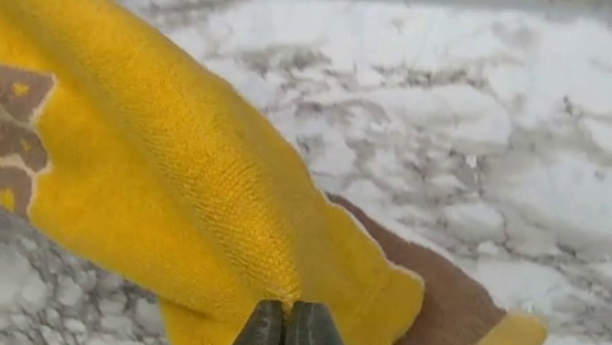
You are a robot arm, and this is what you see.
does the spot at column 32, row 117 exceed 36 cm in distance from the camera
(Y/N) N
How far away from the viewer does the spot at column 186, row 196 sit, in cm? 18.4
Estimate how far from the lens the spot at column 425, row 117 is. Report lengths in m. 0.531
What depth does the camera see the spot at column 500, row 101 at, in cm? 51.5
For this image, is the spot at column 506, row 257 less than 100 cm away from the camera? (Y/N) Y
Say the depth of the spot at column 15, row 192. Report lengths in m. 0.241
